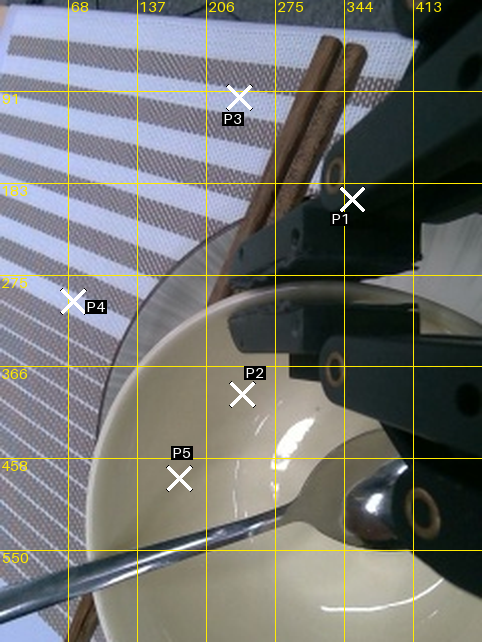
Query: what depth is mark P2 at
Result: About 5.1 inches
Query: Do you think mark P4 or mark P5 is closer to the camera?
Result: Mark P5
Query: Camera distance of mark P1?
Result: About 2.6 inches
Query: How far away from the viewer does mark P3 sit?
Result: About 7.6 inches
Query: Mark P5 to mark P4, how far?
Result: About 5.3 inches
